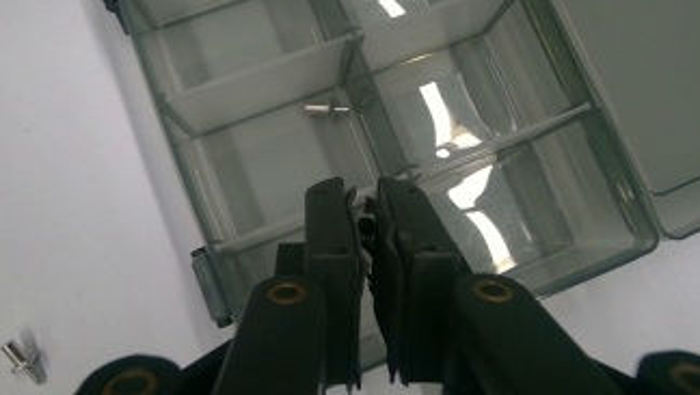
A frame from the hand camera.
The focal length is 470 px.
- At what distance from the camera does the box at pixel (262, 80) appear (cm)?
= 15.4
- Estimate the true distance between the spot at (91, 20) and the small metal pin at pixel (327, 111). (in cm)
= 10.5
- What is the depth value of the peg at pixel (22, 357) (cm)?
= 16.2
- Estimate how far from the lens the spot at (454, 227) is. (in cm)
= 18.7
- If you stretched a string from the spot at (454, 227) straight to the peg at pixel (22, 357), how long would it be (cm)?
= 16.7
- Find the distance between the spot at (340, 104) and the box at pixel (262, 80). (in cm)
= 4.1
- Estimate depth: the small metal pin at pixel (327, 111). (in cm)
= 18.3
